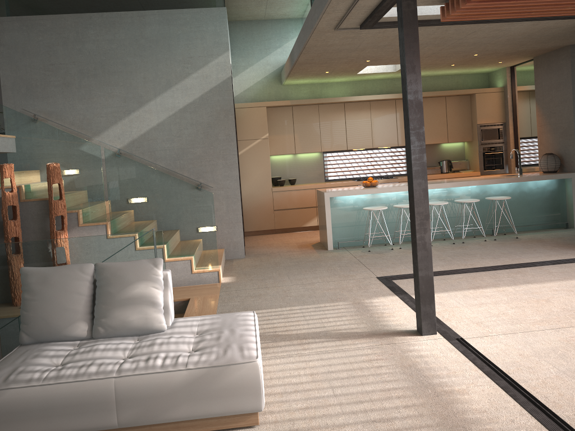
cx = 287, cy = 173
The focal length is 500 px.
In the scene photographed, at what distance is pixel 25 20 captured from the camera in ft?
23.5

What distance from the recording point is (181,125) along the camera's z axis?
741 centimetres

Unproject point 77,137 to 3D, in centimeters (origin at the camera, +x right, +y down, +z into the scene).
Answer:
(-253, -44, 599)

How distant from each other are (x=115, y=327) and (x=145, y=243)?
88 centimetres

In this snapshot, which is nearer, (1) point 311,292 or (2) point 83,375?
(2) point 83,375

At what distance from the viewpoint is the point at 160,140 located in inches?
291

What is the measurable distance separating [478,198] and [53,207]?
624 cm

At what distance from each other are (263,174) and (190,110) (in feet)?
8.46

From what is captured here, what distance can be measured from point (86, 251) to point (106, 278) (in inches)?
29.2

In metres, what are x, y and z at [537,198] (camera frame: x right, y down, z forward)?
(4.09, 0.41, 8.13)

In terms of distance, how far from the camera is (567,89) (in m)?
8.05

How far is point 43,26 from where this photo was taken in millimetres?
7188

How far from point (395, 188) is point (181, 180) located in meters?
3.41

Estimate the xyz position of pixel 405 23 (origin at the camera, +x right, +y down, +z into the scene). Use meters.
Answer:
(0.92, -1.17, 3.86)

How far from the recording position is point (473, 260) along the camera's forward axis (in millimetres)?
6372

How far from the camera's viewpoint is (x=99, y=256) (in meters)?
3.99

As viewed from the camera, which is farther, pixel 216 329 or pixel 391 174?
pixel 391 174

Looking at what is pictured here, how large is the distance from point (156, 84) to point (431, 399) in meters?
5.86

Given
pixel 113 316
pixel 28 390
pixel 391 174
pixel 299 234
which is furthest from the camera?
pixel 391 174

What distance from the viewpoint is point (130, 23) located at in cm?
729

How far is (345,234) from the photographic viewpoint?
7.86m

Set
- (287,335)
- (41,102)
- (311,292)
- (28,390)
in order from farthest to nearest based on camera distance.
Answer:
(41,102)
(311,292)
(287,335)
(28,390)

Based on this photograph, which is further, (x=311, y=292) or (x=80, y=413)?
(x=311, y=292)
